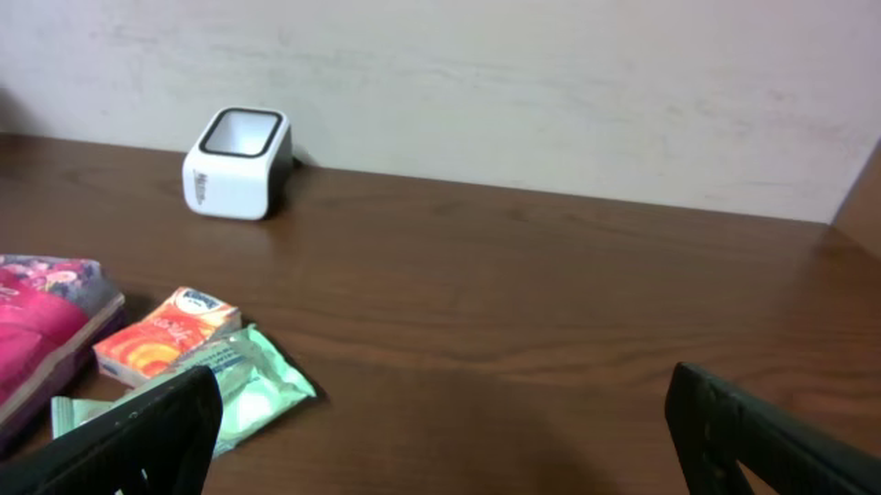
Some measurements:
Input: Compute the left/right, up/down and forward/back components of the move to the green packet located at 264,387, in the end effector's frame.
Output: left 9.7 cm; down 10.4 cm; forward 12.1 cm
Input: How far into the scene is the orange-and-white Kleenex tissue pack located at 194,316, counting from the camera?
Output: around 29.9 cm
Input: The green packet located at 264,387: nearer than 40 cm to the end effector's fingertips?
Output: yep
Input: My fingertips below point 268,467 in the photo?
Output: nope
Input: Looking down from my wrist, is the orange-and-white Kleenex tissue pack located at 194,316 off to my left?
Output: yep
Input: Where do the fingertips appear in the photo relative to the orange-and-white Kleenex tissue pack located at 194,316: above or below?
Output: below
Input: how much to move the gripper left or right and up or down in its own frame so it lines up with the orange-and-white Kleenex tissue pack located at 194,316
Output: left 16.4 cm; down 9.7 cm
